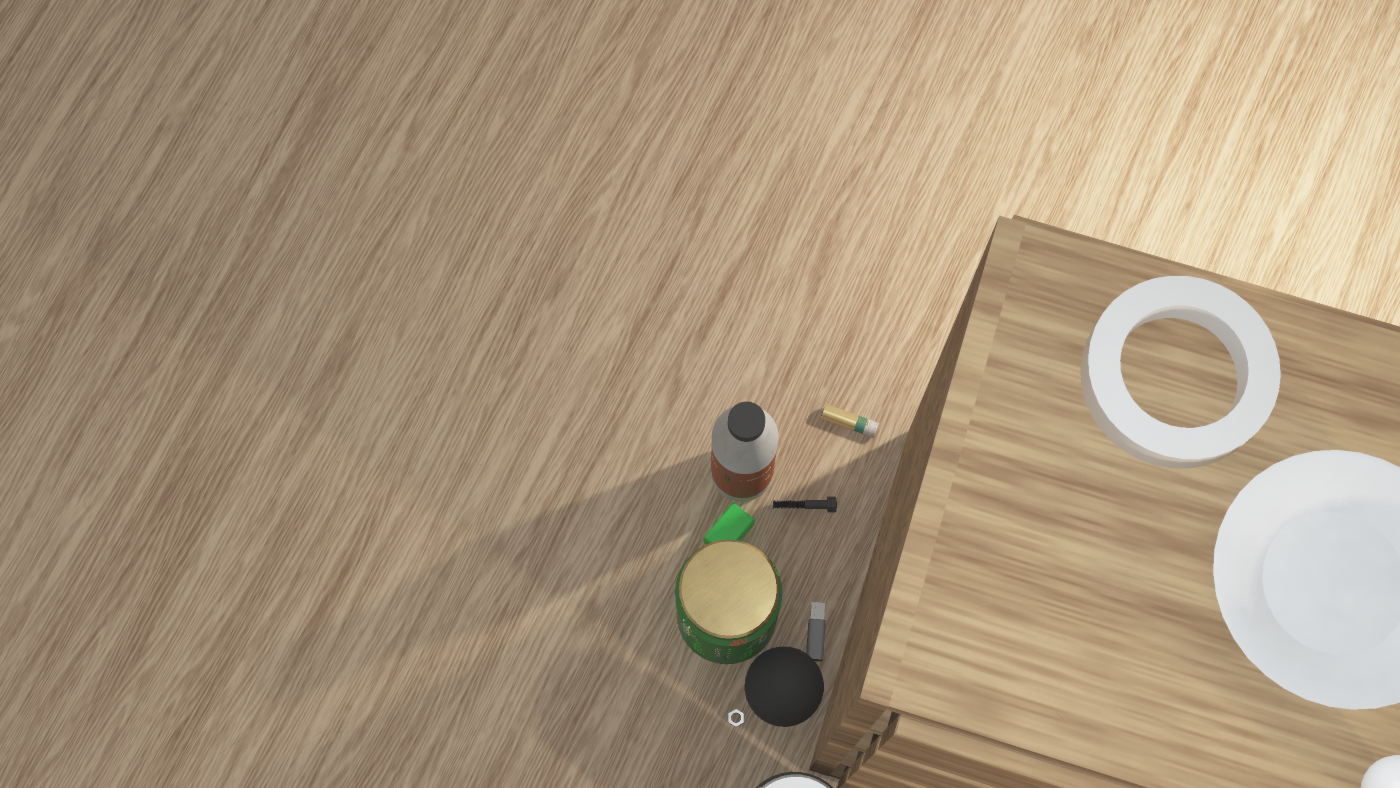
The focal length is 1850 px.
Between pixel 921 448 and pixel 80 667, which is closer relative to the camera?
pixel 921 448

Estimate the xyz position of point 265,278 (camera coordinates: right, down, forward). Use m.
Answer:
(-0.396, -0.105, 1.691)

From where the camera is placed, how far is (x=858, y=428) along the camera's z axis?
1.640 m

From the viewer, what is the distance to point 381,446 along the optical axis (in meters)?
1.647

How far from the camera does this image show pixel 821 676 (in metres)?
1.548

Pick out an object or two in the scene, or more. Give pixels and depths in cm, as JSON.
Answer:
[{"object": "bottle", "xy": [743, 452], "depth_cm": 149.8}]

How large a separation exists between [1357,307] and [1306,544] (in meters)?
0.662

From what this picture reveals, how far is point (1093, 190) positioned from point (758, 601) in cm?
53.2

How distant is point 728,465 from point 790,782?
259 mm

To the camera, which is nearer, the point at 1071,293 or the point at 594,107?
the point at 1071,293

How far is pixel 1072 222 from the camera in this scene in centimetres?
170.6

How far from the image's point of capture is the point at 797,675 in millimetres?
1527

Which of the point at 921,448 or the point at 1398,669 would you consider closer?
the point at 1398,669

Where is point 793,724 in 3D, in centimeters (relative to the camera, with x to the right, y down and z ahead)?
(7.8, 27.5, 154.2)

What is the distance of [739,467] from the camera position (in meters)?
1.515

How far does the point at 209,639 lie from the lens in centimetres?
160.0

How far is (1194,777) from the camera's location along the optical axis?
1056 mm

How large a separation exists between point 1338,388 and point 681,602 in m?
0.562
